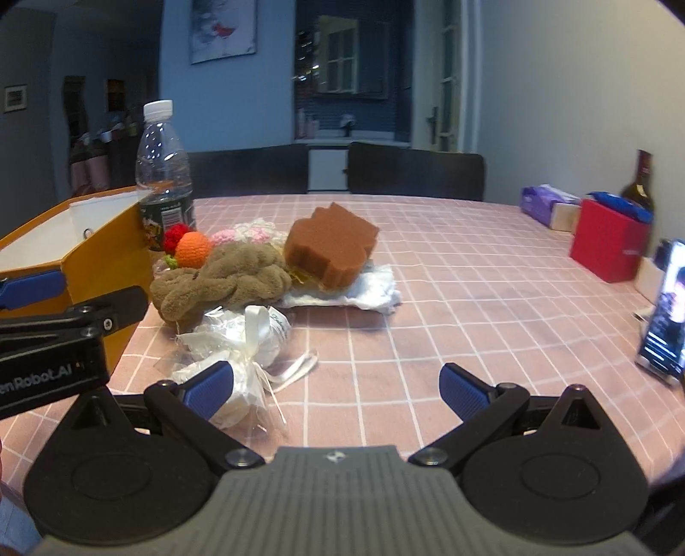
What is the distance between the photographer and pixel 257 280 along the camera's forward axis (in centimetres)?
25.0

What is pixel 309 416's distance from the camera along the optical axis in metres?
0.22

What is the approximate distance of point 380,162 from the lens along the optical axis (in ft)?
2.84

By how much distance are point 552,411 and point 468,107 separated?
4.788ft

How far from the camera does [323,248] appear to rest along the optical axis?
295 mm

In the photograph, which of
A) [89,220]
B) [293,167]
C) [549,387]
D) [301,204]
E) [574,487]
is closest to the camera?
[574,487]

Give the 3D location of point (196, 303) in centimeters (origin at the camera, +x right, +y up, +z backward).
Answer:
(-11.4, -1.2, -23.9)

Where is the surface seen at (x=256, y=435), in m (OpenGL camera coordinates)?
(-0.057, -0.101, -0.200)

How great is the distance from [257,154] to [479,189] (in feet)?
2.13

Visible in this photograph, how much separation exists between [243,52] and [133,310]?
7.058 ft

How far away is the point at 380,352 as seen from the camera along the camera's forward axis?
28.4 centimetres

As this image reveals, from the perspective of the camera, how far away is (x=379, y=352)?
0.930 ft

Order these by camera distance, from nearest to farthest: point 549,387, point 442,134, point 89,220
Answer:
point 549,387 < point 89,220 < point 442,134

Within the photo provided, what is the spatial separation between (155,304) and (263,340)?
0.421 ft

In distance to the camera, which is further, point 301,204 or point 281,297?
point 301,204

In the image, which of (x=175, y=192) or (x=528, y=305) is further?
(x=528, y=305)

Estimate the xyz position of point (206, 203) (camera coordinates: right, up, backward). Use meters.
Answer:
(-0.329, 0.209, -0.730)

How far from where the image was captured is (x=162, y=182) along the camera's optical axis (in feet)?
0.96

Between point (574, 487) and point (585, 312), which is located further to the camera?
point (585, 312)

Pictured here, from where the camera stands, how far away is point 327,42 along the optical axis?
6.686 feet

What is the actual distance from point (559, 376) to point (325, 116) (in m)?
2.59

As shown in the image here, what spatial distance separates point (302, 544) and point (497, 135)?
1.33 meters

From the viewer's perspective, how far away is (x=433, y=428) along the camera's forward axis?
21.2 centimetres
